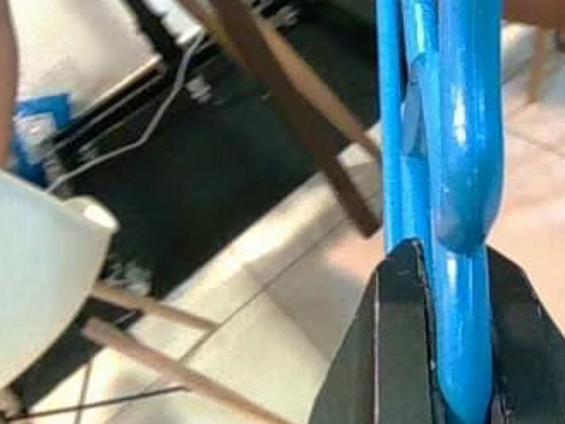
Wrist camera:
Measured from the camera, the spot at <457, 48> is 6.3 centimetres away.
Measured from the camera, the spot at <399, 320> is 7.7 centimetres away.
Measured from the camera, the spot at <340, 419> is 7.1 centimetres away.
